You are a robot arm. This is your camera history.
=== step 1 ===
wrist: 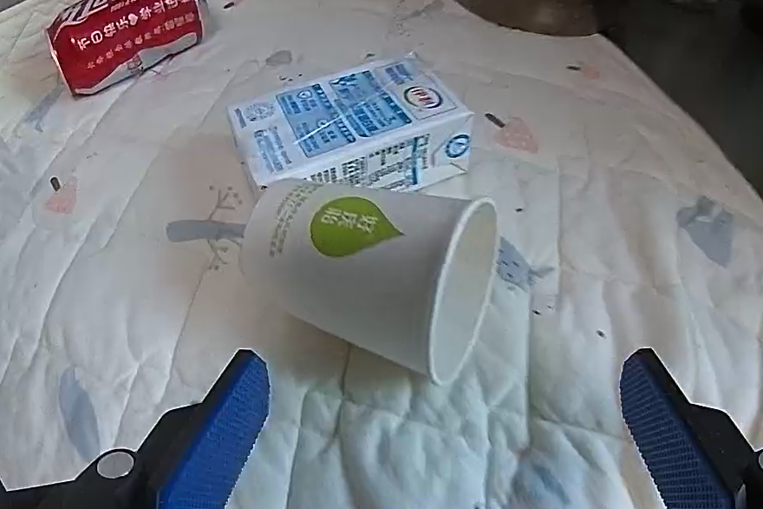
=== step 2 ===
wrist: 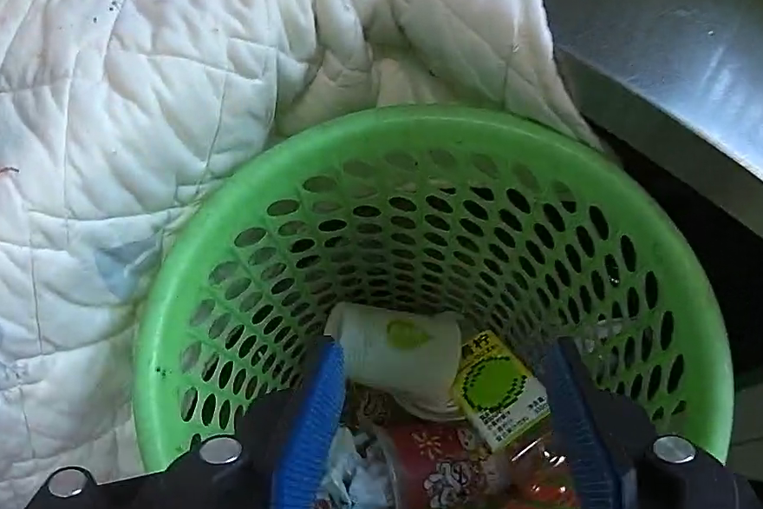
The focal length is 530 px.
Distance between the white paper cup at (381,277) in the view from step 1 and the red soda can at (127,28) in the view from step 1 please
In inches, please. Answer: Straight line: 10.4 inches.
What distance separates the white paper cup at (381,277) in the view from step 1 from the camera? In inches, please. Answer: The camera is 6.6 inches from the white paper cup at (381,277) in the view from step 1.
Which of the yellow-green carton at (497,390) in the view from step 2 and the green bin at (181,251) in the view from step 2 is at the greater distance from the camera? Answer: That would be the yellow-green carton.
